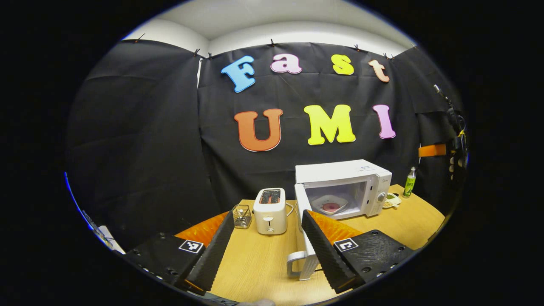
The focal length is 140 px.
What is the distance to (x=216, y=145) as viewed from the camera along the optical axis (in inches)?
34.79

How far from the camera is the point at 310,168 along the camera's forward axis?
66.4 cm

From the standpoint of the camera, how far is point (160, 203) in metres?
0.547

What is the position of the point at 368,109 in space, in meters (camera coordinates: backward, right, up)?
(-0.789, 0.746, 0.398)

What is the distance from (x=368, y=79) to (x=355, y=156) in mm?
752

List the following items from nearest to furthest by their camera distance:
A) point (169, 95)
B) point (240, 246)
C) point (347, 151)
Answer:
point (240, 246)
point (169, 95)
point (347, 151)

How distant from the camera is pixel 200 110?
871mm

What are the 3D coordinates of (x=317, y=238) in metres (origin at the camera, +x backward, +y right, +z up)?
(-0.090, 0.040, -0.081)

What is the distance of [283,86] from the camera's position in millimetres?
844

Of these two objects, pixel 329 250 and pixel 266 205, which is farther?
pixel 266 205

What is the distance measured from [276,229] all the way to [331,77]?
1151 mm

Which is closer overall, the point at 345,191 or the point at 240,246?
the point at 240,246

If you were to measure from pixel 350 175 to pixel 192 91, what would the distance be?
44.77 inches

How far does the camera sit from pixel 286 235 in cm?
47.9

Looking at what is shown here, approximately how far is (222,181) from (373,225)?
979mm

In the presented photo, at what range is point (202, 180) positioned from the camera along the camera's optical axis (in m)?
0.849

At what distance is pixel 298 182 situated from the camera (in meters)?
0.488

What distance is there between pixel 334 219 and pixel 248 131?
0.769 meters

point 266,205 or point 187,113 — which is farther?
point 187,113

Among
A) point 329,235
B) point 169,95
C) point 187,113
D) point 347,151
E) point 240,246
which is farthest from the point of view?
point 347,151

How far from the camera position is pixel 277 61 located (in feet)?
2.669

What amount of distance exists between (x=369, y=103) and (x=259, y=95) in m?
0.856

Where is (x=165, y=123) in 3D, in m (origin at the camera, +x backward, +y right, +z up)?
(-0.619, -0.636, 0.218)
